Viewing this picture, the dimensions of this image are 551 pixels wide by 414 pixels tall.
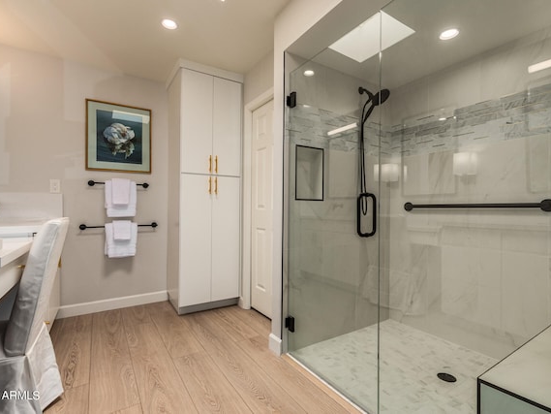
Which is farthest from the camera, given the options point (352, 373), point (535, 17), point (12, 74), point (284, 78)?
point (12, 74)

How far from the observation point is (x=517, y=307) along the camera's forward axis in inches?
57.1

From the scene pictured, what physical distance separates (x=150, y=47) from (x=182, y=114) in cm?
57

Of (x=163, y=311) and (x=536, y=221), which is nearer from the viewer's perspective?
(x=536, y=221)

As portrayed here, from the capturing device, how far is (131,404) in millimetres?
1476

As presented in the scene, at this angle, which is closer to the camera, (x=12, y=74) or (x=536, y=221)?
(x=536, y=221)

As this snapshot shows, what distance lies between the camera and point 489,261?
164 cm

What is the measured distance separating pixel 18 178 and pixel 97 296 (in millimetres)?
1210

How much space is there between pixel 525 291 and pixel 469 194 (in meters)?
0.57

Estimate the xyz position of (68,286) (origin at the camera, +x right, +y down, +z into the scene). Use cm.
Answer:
(-187, 72, 267)

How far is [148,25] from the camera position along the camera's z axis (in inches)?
84.6

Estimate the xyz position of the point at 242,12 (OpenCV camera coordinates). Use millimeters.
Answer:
(-225, -1339, 2003)

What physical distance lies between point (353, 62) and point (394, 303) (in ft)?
4.96

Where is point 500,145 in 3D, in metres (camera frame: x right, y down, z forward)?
(1.22, -0.33, 1.56)

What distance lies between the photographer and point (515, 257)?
4.93 feet

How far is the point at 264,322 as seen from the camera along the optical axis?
2550mm

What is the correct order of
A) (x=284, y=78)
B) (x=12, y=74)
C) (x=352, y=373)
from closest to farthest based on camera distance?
(x=352, y=373) < (x=284, y=78) < (x=12, y=74)

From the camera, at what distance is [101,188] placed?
2.80 meters

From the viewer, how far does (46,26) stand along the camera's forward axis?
7.18ft

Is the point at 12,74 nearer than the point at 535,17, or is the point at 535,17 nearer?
the point at 535,17

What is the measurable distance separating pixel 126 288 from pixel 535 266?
10.4 feet

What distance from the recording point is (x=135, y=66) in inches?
108

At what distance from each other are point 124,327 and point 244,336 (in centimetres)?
102
